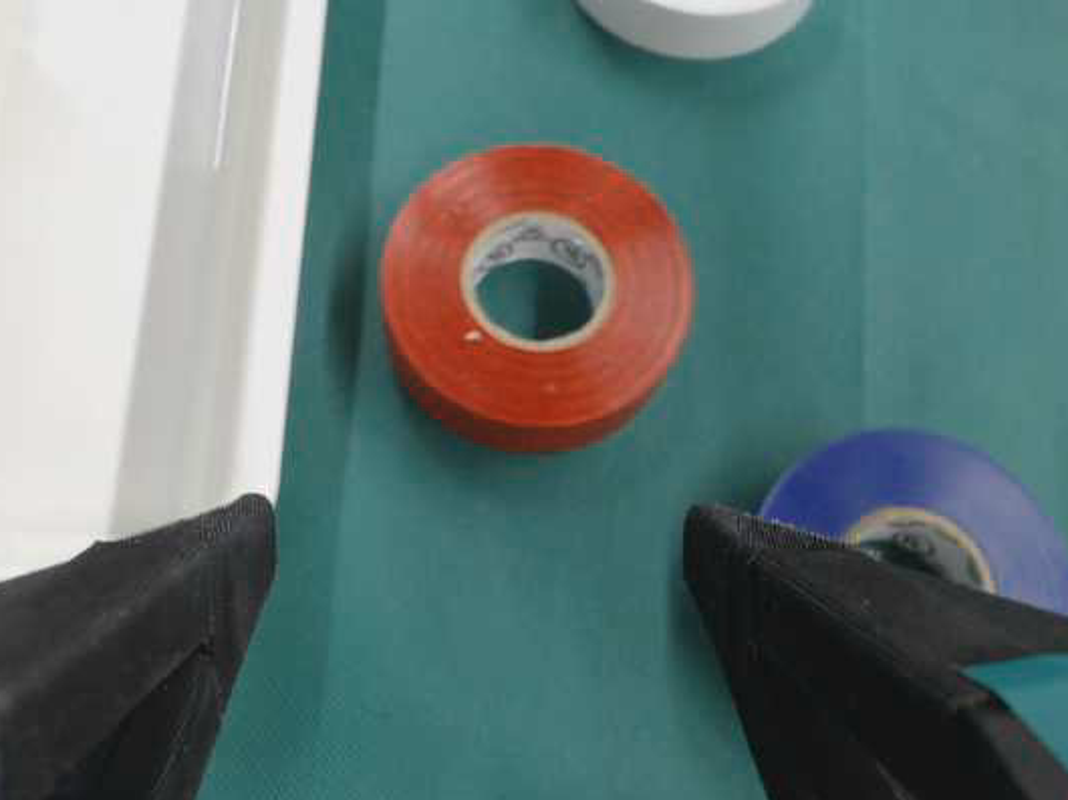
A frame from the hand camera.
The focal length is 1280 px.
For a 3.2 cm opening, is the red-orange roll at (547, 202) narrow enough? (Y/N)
N
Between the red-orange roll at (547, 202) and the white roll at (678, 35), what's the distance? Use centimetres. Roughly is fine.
My estimate is 7 cm.
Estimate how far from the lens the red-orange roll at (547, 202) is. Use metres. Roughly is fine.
It's about 0.31 m away.
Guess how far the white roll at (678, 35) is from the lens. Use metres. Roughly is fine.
About 0.34 m.
